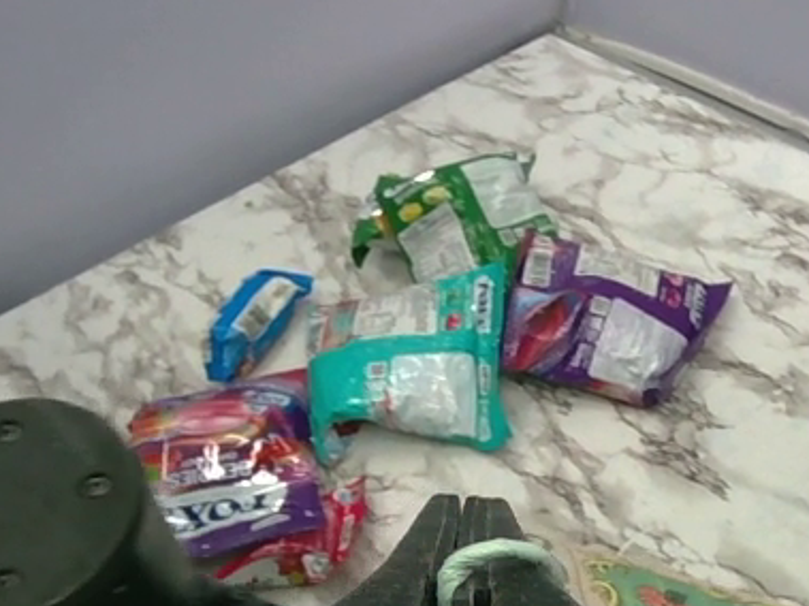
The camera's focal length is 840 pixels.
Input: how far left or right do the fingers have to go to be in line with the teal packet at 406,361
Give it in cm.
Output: Left: 5.3 cm
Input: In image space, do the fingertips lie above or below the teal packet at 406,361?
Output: Below
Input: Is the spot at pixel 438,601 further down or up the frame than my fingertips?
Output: Down
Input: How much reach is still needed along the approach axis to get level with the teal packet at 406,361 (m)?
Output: Roughly 0.300 m
